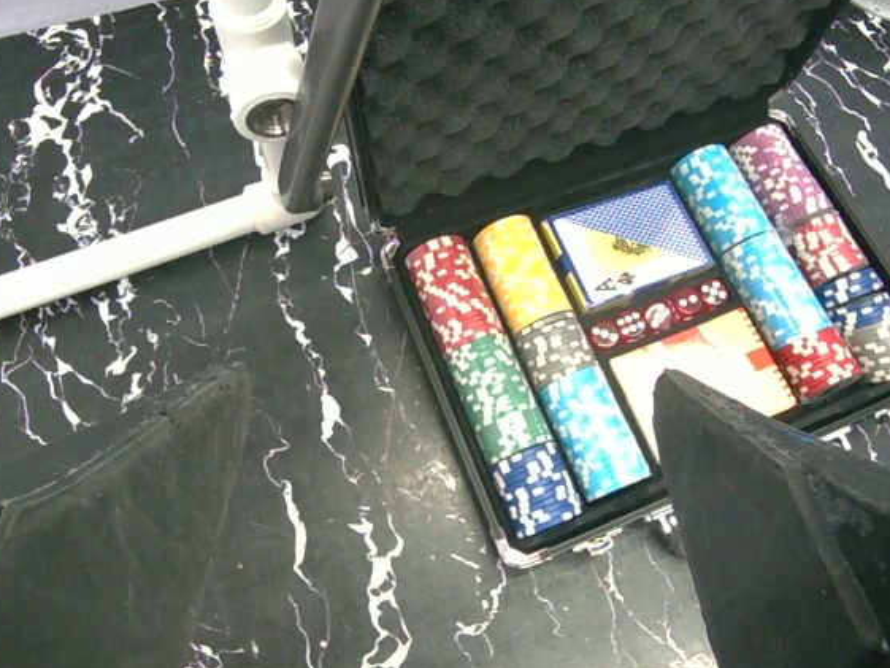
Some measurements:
> What is the longest dimension of the yellow disc @ (529, 294)?
6.6 cm
> From this photo, how wide is the blue-checked card deck @ (627, 243)?
6.2 cm
> Is the yellow disc @ (529, 294) more than 5.2 cm wide, edge to edge?
nope
